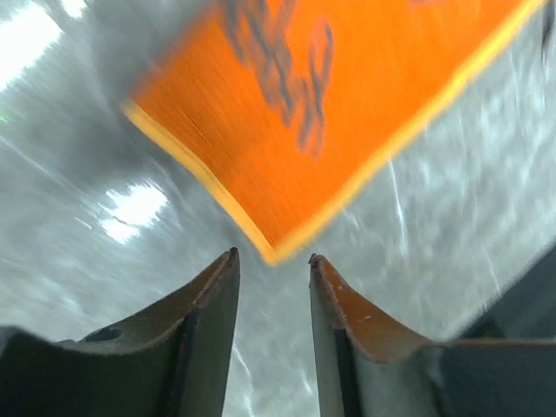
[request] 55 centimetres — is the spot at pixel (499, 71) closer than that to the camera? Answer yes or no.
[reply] yes
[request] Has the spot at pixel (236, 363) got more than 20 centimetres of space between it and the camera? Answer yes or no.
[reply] yes
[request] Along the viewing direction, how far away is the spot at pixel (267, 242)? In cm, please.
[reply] I'd estimate 22.7 centimetres.
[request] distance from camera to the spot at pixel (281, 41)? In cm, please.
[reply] Close to 19.6 centimetres.
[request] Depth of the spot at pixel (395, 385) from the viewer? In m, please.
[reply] Around 0.043 metres.
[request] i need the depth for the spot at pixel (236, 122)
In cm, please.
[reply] That's 20.0 centimetres.
